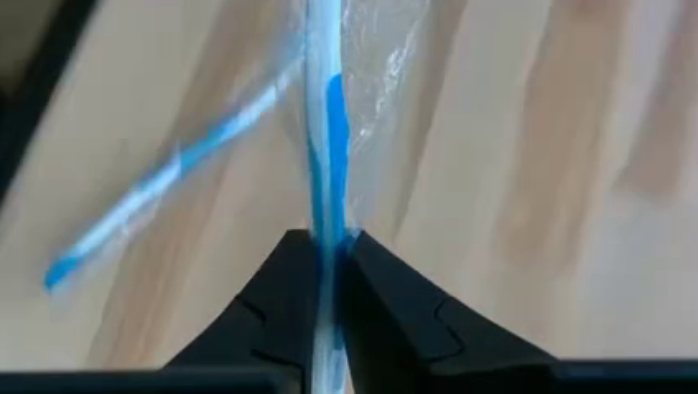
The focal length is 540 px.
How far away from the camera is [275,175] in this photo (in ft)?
0.84

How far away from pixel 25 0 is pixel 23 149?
0.265 ft

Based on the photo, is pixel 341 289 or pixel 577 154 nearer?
pixel 341 289

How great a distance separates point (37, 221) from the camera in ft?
0.78

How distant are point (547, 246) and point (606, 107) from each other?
8.0 centimetres

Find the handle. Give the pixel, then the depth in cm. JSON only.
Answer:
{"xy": [330, 225], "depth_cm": 9.5}

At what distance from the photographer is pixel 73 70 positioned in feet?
0.83

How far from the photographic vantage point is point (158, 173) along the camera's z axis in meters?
0.25

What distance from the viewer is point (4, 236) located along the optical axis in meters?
0.23

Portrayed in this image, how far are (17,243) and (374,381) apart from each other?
0.723ft

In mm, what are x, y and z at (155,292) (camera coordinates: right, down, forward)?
(-89, 44, 241)

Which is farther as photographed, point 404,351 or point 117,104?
point 117,104

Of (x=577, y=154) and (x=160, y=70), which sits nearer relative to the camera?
(x=160, y=70)

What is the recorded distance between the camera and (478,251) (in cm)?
26.6

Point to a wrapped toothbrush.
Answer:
(333, 71)

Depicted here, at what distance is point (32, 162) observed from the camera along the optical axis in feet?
0.79

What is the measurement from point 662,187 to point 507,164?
0.08 meters

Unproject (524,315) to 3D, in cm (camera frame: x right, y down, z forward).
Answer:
(8.1, 5.5, 26.5)

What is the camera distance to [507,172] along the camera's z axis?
27.5 centimetres
